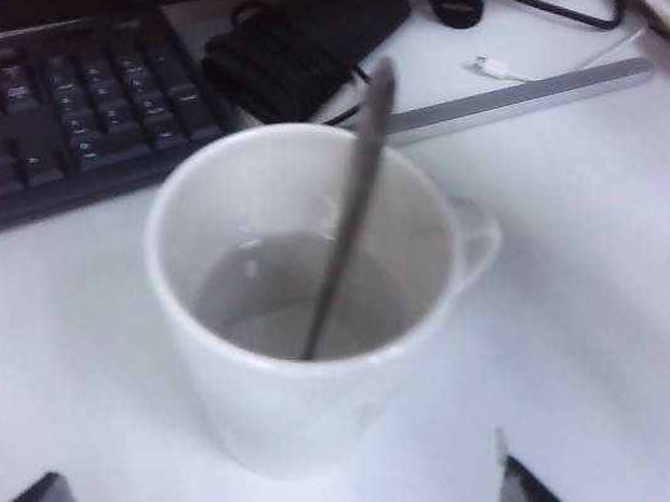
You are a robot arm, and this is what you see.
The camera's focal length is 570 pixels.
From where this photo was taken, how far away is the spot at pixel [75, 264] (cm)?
28.4 centimeters
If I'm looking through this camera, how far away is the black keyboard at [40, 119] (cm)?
30.5 centimeters
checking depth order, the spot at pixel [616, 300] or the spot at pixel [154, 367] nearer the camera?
The spot at pixel [154, 367]
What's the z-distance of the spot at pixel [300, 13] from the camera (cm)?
36.1 centimeters
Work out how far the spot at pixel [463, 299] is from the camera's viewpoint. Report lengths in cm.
29.2 centimeters
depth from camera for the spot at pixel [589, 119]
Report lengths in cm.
38.6 centimeters
